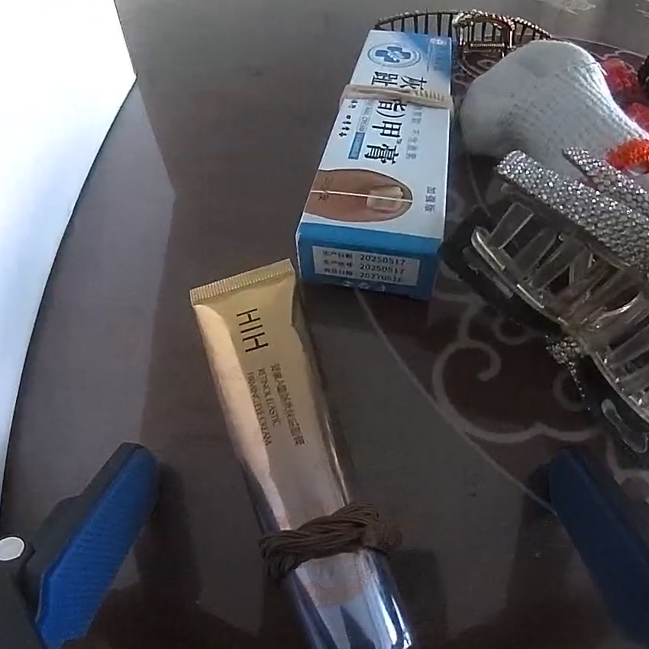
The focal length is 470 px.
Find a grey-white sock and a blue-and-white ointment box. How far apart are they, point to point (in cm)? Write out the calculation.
Grey-white sock: at (545, 106), depth ≈ 15.3 cm
Blue-and-white ointment box: at (389, 159), depth ≈ 15.1 cm
Gap across the image ≈ 6.5 cm
Depth gap = 15.3 - 15.1 = 0.2 cm
Straight-line distance = √(gap across the image² + depth gap²) = √(6.5² + 0.2²) = 6.5 cm
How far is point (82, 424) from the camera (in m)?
0.130
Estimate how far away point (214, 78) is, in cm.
23.9
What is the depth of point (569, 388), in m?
0.134
